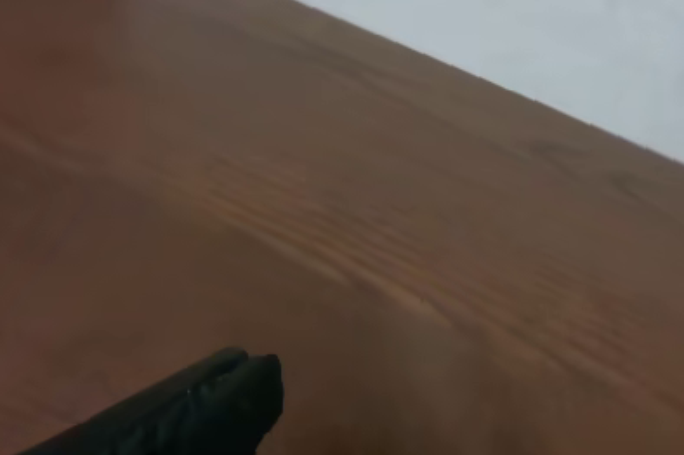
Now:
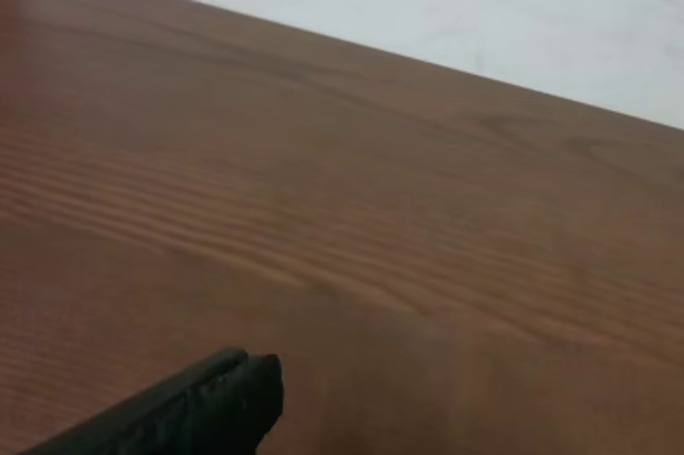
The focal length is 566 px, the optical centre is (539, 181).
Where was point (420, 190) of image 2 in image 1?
[465, 205]
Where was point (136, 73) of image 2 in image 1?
[211, 53]
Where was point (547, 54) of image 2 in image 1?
[601, 88]
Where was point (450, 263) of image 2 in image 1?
[487, 281]
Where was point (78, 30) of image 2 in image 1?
[165, 4]
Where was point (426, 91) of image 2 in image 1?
[479, 107]
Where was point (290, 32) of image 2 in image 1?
[357, 32]
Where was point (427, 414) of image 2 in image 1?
[451, 430]
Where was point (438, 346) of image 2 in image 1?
[468, 363]
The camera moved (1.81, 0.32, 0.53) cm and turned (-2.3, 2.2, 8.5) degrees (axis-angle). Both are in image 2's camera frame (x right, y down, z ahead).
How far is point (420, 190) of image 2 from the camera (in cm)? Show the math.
Same point in image 1: (465, 205)
Lens distortion: small
With the camera's turn undone = (465, 205) rotated by (2.3, -2.2, -8.5) degrees = (446, 195)
Parallax in x = 446 − 420 = 26 px
Pixels from centre = 446 − 539 = -93 px
Depth = (focal length × move right − pixels from centre × move ahead) / parallax = (566 × 1.81 − (-93) × 0.53) / 26 = (1024.46 − (-49.29)) / 26 = 1073.75 / 26 = 41.3 cm
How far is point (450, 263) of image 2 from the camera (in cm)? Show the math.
Same point in image 1: (487, 281)
Lens distortion: small
With the camera's turn undone = (487, 281) rotated by (2.3, -2.2, -8.5) degrees = (479, 266)
Parallax in x = 479 − 450 = 29 px
Pixels from centre = 479 − 539 = -60 px
Depth = (focal length × move right − pixels from centre × move ahead) / parallax = (566 × 1.81 − (-60) × 0.53) / 29 = (1024.46 − (-31.8)) / 29 = 1056.26 / 29 = 36.4 cm
